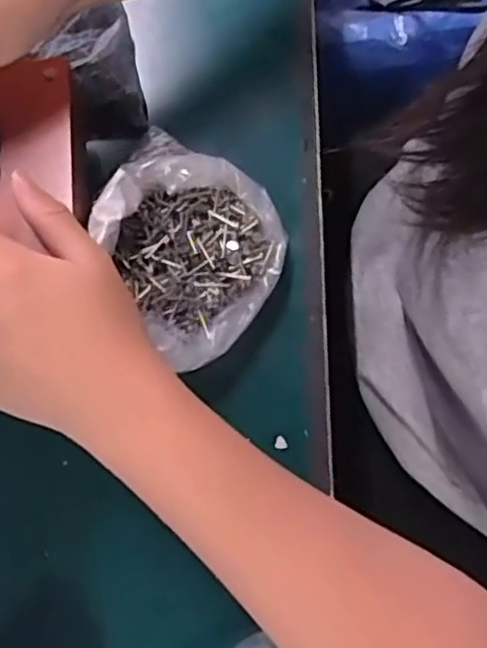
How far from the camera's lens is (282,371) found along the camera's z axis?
0.376m

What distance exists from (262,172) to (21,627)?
0.905 ft

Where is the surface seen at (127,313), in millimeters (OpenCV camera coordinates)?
(-51, -6, 295)

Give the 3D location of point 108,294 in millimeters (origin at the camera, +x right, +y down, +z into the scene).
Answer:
(-58, -14, 291)

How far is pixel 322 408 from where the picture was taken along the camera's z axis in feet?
1.226

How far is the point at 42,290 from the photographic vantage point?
0.909 feet

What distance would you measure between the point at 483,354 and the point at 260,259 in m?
0.118

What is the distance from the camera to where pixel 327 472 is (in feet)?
1.203

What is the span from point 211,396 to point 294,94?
19.2cm

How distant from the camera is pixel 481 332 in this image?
0.329m

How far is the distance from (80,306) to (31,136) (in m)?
0.107

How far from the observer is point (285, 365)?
0.377m

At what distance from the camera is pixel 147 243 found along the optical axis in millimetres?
365

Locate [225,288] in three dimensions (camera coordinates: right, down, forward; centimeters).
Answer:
(-1.0, -2.0, 36.2)

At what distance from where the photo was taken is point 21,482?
14.01 inches

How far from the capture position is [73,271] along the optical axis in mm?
285

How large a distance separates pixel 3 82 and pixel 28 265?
0.111 meters

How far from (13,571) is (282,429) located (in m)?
0.150
